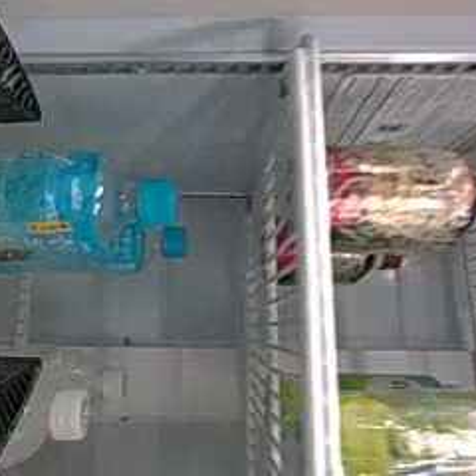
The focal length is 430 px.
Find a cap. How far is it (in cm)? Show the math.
Position in the image: (157, 189)
Edge pixels: (157, 179), (157, 225)
Size in pixels = 225 - 179 = 46 px
True size: about 2.8 cm
Depth = focal length * true size / size in pixels = 430 * 2.8 / 46 = 26.2 cm
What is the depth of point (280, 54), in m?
0.267
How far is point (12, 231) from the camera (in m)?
0.262
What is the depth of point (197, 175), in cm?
48.5
